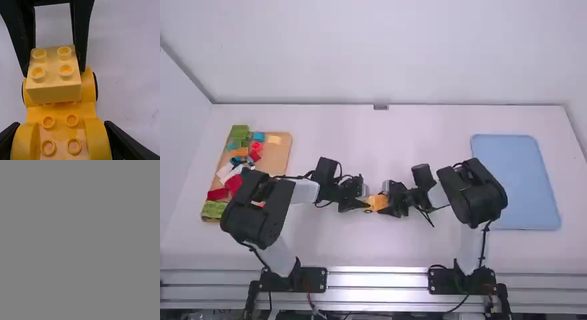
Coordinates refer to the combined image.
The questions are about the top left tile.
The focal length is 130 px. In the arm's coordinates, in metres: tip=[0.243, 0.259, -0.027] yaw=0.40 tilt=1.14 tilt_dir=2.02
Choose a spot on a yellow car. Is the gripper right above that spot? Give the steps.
Yellow car: at (60, 111)
Spot straight below the gripper: (63, 129)
Error right in the image ≈ -0.001 m
Error up in the image ≈ 0.010 m
Image right, in the arm's axes = (cos(yaw), sin(yaw)) = (cos(0.40), sin(0.40)) = (0.921, 0.389)
Image up, in the arm's axes = (-sin(yaw), cos(yaw)) = (-0.389, 0.921)
Move = error right * image right + error up * image up = -0.001 * (0.921, 0.389) + 0.010 * (-0.389, 0.921) = (-0.005, 0.009) m
New position = tip + move = (0.243, 0.259) + (-0.005, 0.009) = (0.238, 0.268) m
Distance to move = sqrt((-0.005)^2 + 0.009^2) = 0.010 m
Lined up (within 0.02 m)? 0.010 < 0.02, so yes
